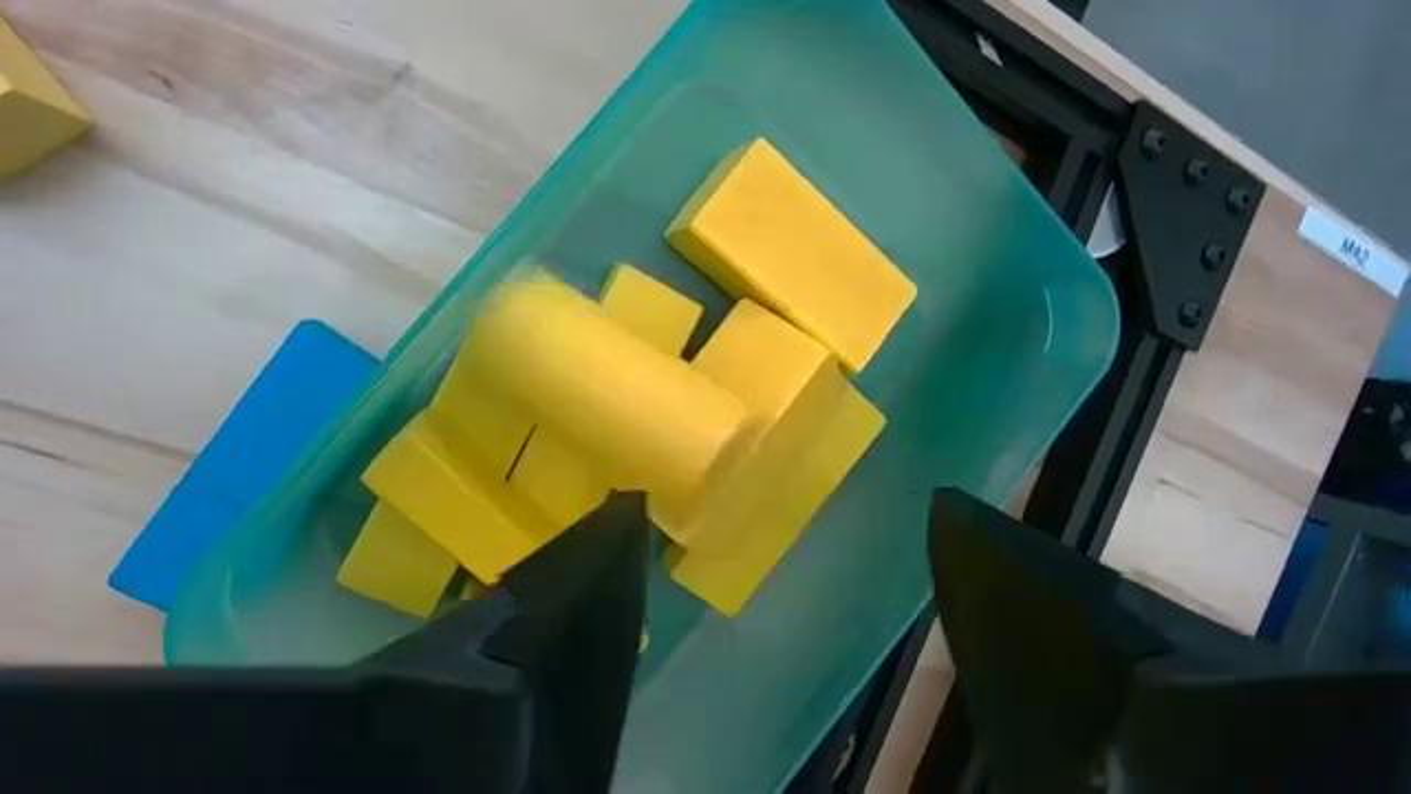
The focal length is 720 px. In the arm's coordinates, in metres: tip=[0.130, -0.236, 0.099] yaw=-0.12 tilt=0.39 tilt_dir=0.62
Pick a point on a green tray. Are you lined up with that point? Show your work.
Green tray: at (1037, 287)
Where the gripper would land: (686, 455)
Offset right in the picture ~ 0.096 m
Offset up in the picture ~ 0.040 m
Picture right, in the arm's axes = (cos(yaw), sin(yaw)) = (cos(-0.12), sin(-0.12)) = (0.993, -0.120)
Picture up, in the arm's axes = (-sin(yaw), cos(yaw)) = (0.120, 0.993)
Move = offset right * picture right + offset up * picture up = 0.096 * (0.993, -0.120) + 0.040 * (0.120, 0.993) = (0.100, 0.028) m
Goal = tip + move = (0.130, -0.236) + (0.100, 0.028) = (0.230, -0.208) m
Length of the move = sqrt(0.100**2 + 0.028**2) = 0.104 m
Lined up (within 0.02 m)? 0.104 >= 0.02, so no
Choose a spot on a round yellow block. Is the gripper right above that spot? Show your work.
Round yellow block: at (596, 398)
Where the gripper would land: (686, 455)
Offset right in the picture ~ -0.020 m
Offset up in the picture ~ 0.014 m
Picture right, in the arm's axes = (cos(yaw), sin(yaw)) = (cos(-0.12), sin(-0.12)) = (0.993, -0.120)
Picture up, in the arm's axes = (-sin(yaw), cos(yaw)) = (0.120, 0.993)
Move = offset right * picture right + offset up * picture up = -0.020 * (0.993, -0.120) + 0.014 * (0.120, 0.993) = (-0.018, 0.016) m
Goal = tip + move = (0.130, -0.236) + (-0.018, 0.016) = (0.112, -0.220) m
Length of the move = sqrt((-0.018)**2 + 0.016**2) = 0.024 m
Lined up (within 0.02 m)? 0.024 >= 0.02, so no
